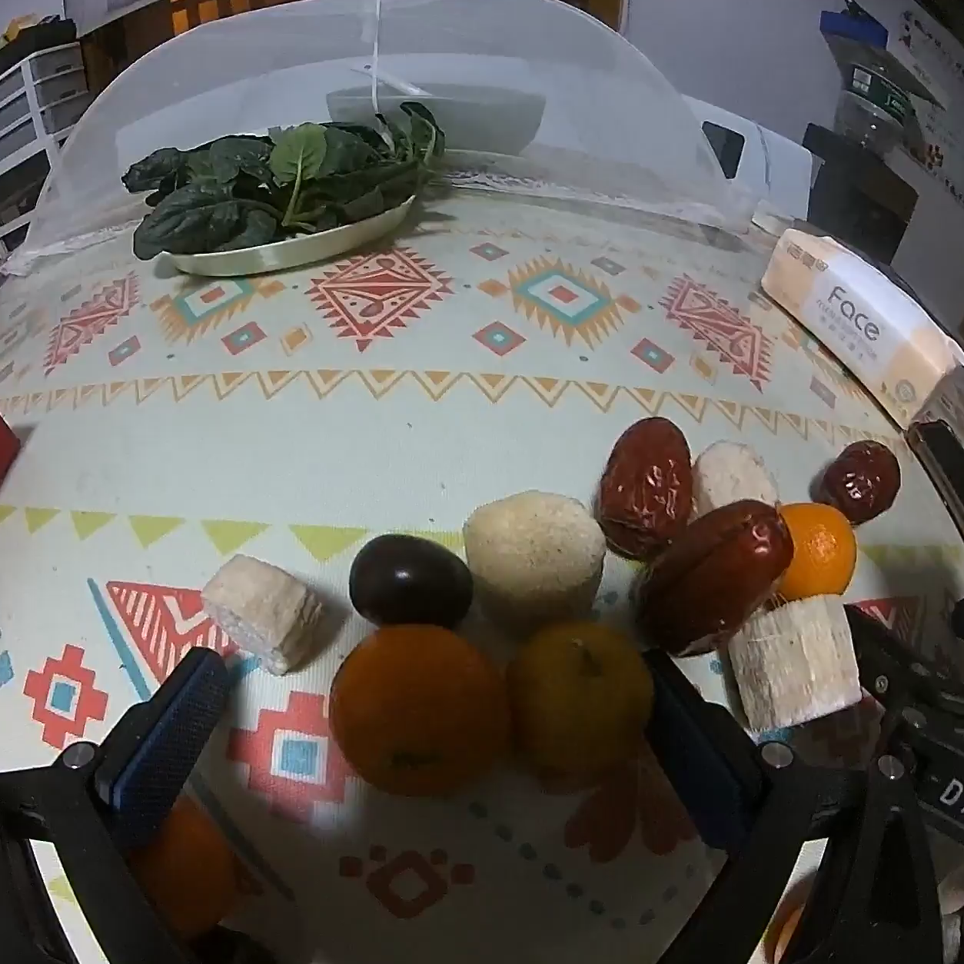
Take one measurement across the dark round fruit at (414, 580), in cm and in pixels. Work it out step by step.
Actual size: about 2.7 cm
Endpoints: (350, 578), (472, 583)
Apparent size = sqrt((472 - 350)^2 + (583 - 578)^2) = 122 px
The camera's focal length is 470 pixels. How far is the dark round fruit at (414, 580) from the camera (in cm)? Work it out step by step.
Depth = focal length * actual size / apparent size = 470 * 2.7 / 122 = 10.4 cm
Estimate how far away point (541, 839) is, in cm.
9.0
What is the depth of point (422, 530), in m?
0.14
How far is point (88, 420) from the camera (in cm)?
16.6
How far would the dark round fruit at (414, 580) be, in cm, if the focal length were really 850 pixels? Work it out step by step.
Depth = focal length * actual size / apparent size = 850 * 2.7 / 122 = 18.8 cm
